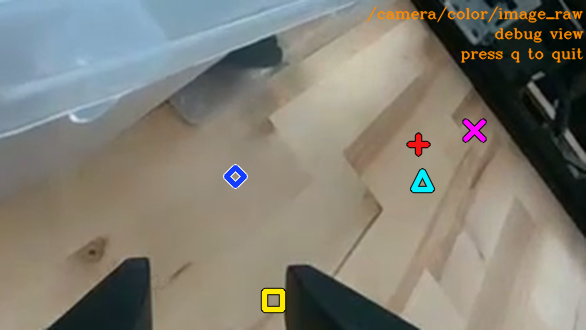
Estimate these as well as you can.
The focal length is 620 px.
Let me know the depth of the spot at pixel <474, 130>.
~61.2 cm
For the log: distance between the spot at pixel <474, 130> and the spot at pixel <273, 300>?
~36.4 cm
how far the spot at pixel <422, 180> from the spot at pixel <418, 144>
~3.8 cm
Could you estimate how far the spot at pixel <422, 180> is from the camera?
~48.3 cm
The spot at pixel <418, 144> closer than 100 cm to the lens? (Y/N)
Y
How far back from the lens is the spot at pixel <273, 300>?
~30.6 cm
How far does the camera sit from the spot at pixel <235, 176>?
~32.9 cm
